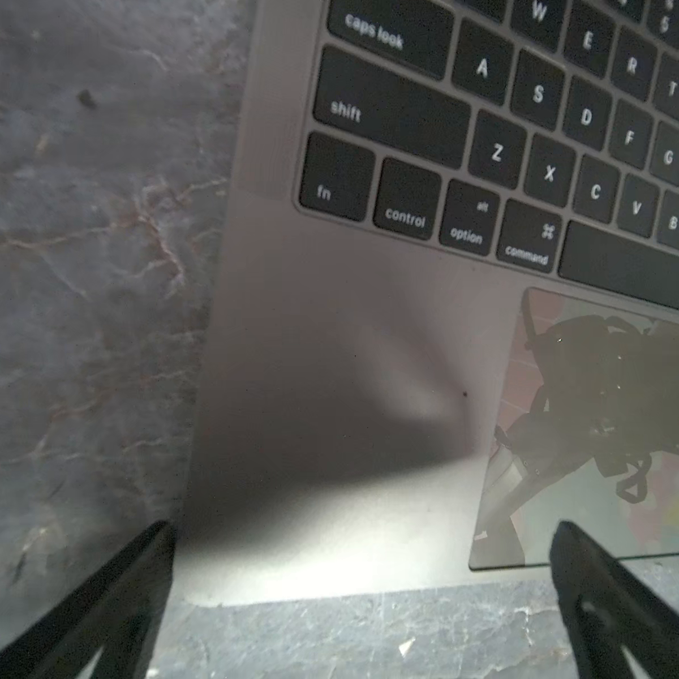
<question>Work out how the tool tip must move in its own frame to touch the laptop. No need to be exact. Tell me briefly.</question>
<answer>I'd say 6 cm right, 4 cm up and 5 cm forward.</answer>
